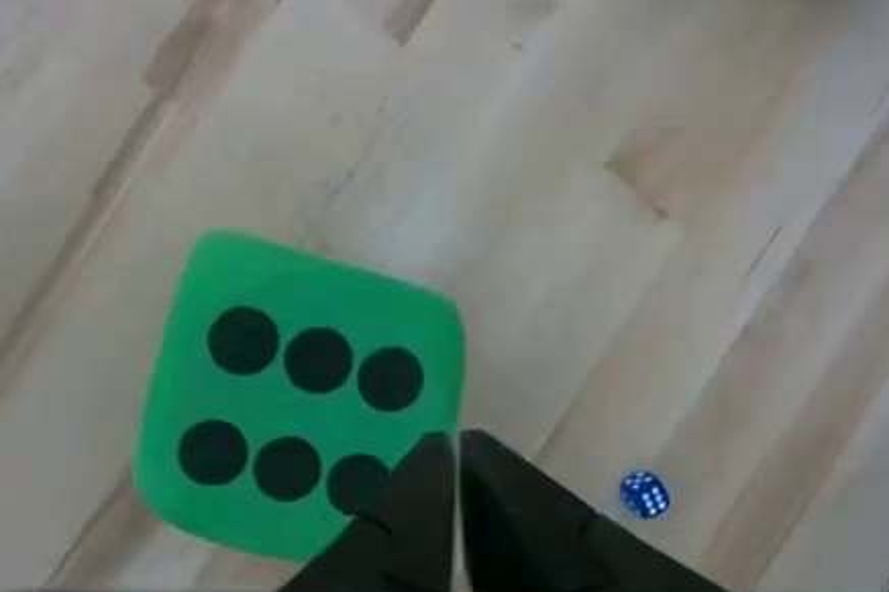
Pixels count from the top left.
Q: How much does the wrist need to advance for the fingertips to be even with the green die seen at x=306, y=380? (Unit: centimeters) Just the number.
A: 5.1
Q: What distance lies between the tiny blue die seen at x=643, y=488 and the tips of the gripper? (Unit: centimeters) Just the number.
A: 18.2
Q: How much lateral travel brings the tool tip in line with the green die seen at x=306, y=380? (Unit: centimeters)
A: left 3.2
